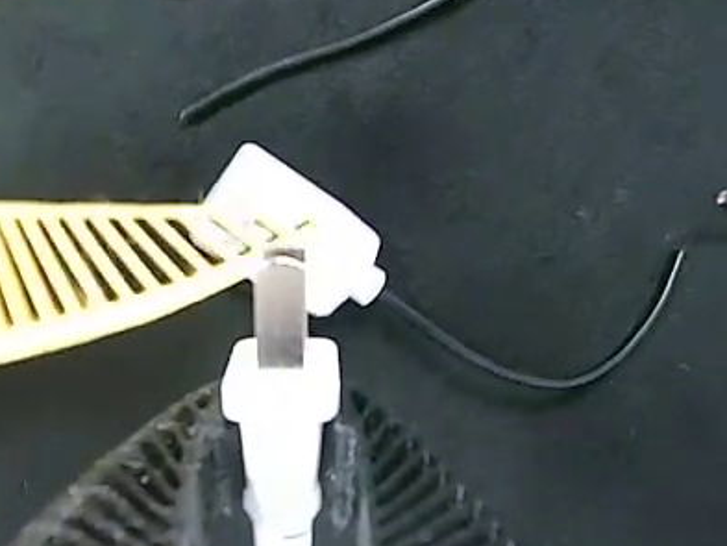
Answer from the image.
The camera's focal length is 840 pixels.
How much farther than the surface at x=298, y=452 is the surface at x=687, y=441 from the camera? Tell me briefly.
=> 17.3 centimetres, approximately.
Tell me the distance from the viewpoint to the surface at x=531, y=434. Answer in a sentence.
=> The camera is 27.3 centimetres from the surface at x=531, y=434.
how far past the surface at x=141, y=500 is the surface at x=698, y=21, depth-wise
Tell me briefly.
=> Approximately 17.2 centimetres.
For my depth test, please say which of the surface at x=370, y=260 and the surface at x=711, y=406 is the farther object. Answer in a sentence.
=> The more distant is the surface at x=711, y=406.
